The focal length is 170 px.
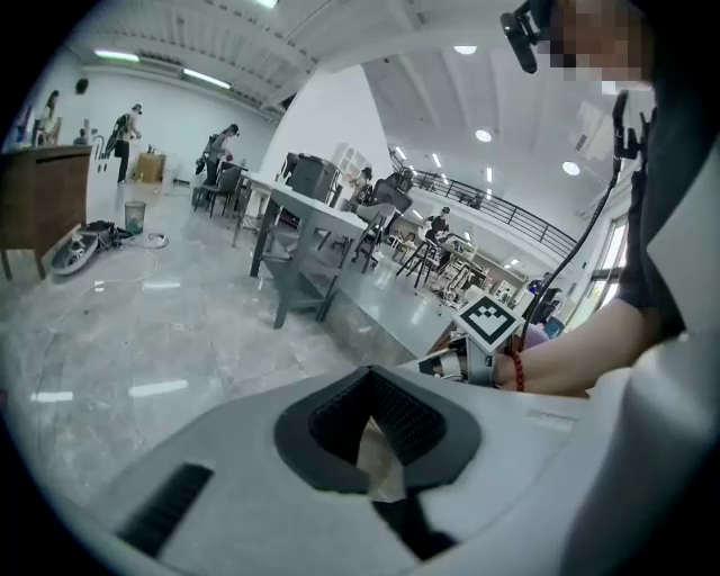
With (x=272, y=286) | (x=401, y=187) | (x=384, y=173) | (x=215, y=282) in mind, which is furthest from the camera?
(x=384, y=173)

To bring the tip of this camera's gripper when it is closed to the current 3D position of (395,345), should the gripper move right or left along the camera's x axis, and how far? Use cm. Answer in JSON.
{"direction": "right", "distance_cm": 16.9}

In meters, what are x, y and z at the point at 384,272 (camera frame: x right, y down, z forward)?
(0.258, -0.136, 2.287)

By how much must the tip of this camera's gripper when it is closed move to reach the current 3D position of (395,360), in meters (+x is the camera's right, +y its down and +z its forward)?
(0.172, 0.410, 0.839)

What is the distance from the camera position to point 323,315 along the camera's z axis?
1.247 meters

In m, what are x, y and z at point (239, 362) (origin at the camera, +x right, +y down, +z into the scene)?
(-0.613, 0.390, 0.670)

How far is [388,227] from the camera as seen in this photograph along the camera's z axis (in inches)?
81.20

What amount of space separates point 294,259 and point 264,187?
1.344 metres

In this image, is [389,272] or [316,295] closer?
[316,295]

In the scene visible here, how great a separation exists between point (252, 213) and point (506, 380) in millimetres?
2850

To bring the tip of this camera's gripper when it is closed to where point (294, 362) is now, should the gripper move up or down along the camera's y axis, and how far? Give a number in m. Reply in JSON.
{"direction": "down", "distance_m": 0.385}

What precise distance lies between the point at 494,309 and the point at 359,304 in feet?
3.176

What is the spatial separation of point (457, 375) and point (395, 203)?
1987 millimetres

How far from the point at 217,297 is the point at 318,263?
2.415 ft

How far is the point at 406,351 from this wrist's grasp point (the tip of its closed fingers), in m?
0.896

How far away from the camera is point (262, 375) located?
68.6 centimetres

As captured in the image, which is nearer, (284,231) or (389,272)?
(284,231)

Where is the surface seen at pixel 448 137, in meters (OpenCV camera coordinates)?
(3.298, -5.773, 5.118)

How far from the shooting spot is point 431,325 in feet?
4.466

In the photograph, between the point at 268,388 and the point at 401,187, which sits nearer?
the point at 268,388

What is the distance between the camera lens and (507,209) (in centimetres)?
471.2

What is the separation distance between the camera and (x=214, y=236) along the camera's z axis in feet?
5.097

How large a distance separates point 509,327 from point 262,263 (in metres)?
1.892

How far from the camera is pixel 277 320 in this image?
3.138 feet

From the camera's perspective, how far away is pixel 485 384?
0.148 metres

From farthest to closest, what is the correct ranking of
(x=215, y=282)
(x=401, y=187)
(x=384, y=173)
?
1. (x=384, y=173)
2. (x=401, y=187)
3. (x=215, y=282)

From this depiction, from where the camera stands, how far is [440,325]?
1.446 meters
